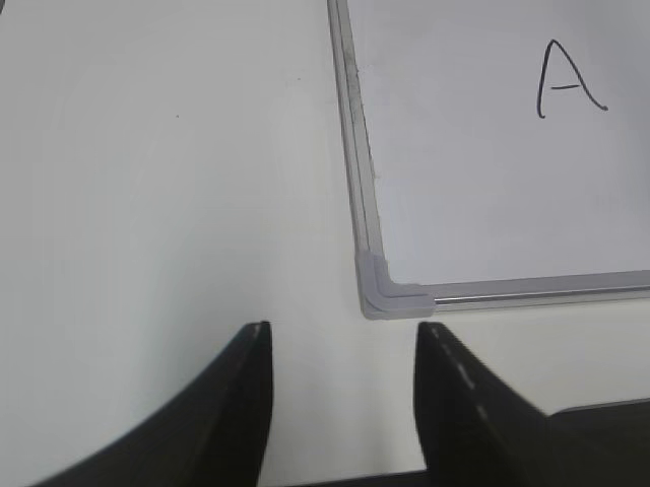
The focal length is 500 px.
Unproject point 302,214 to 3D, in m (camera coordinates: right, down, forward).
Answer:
(-0.017, -0.009, 0.375)

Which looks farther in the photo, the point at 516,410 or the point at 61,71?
the point at 61,71

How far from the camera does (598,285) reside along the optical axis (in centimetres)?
34.0

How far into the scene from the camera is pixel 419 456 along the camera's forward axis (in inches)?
11.56

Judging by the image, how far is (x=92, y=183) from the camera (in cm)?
39.2

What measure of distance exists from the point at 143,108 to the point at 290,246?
186 millimetres

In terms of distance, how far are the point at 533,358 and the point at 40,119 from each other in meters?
0.42

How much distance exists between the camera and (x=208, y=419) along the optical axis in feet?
0.25

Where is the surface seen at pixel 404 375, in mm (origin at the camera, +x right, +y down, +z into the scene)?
(50, 94, 316)

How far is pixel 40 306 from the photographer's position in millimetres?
341

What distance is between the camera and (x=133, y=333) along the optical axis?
33.1cm

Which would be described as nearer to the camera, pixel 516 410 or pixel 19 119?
pixel 516 410

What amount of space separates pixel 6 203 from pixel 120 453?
38.5cm

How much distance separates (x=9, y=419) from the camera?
0.30m

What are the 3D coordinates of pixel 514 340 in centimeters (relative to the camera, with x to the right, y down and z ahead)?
(12.3, 7.4, 32.6)

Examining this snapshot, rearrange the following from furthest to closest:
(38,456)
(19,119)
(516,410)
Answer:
(19,119) > (38,456) > (516,410)

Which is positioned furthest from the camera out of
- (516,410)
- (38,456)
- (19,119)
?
(19,119)

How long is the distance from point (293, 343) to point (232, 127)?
0.19m

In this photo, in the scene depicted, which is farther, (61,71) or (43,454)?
(61,71)

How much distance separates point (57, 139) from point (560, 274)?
1.316ft

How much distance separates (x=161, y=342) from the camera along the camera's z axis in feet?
1.08

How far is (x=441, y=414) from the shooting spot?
0.09m

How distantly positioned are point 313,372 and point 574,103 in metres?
0.31
